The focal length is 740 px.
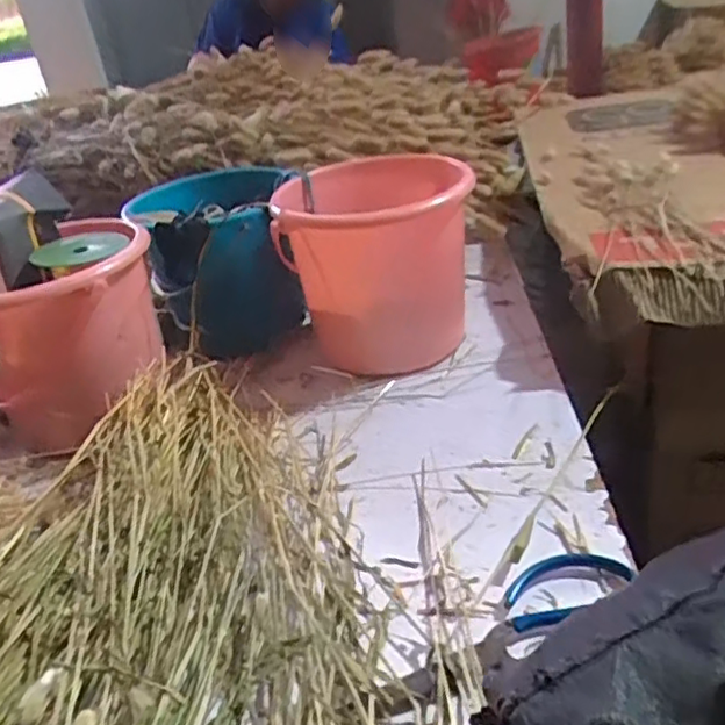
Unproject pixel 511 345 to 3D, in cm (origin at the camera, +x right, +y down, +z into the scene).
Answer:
(16.9, -1.9, 83.7)

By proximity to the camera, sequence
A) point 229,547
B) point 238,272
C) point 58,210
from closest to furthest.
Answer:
point 229,547, point 58,210, point 238,272

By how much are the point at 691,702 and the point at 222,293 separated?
68.6 centimetres

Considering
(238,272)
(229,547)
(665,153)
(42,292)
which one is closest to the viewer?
(229,547)

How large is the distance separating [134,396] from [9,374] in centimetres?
13.4

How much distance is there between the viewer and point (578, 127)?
1.124 meters

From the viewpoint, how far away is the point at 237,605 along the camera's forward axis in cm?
55.5

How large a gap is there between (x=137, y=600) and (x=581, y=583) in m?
0.317

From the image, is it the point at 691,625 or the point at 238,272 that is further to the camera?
the point at 238,272

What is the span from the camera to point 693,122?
96.1 cm

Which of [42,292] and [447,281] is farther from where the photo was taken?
[447,281]

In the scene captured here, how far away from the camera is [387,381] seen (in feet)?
2.644

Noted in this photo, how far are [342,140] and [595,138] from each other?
0.365 m

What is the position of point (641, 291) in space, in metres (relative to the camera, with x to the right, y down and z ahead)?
(0.265, -0.068, 0.704)

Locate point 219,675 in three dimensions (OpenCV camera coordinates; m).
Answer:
(-0.097, 0.212, 0.502)

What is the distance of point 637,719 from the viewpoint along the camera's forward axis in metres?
0.274

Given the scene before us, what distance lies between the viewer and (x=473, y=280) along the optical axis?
100.4 centimetres

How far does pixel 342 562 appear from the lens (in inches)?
22.64

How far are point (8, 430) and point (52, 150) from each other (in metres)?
0.513

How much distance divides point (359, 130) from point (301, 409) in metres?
0.459

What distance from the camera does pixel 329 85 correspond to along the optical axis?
1297 mm

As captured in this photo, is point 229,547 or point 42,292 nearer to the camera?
point 229,547

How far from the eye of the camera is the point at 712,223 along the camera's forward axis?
777mm
